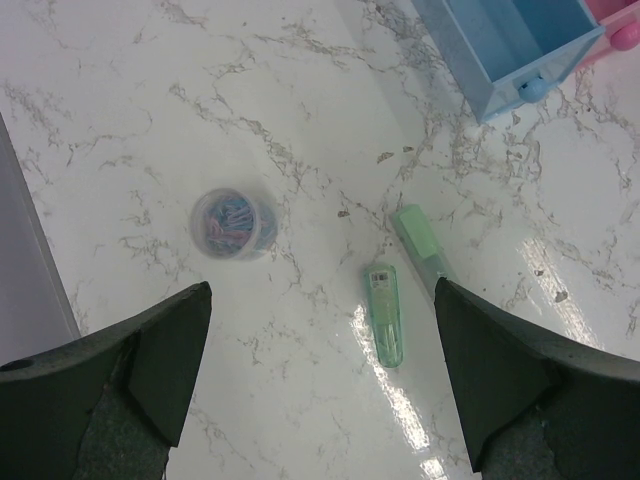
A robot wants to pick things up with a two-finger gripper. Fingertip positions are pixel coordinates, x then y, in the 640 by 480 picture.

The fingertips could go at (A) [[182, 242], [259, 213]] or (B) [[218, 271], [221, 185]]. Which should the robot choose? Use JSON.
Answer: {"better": "B", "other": "finger_hits_object"}

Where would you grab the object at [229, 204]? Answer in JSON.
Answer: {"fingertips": [[226, 272], [249, 183]]}

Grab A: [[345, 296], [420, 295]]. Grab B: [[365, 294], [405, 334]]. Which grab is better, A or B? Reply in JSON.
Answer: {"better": "A", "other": "slips"}

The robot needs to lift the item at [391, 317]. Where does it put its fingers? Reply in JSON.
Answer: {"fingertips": [[358, 316], [413, 311]]}

